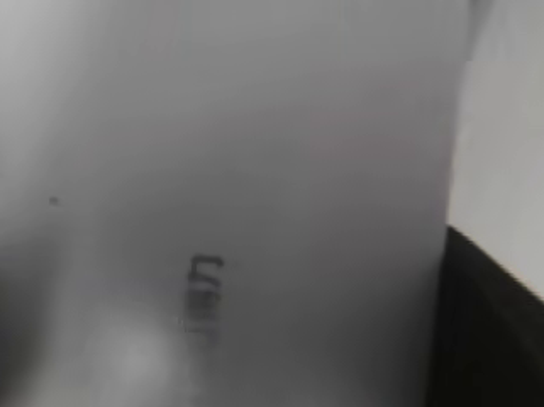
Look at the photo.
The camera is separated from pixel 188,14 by 0.094m.
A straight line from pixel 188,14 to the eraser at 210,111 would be 0.012m long.
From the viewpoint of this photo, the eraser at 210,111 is 0.097m away.
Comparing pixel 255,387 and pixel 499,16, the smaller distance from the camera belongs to pixel 255,387.
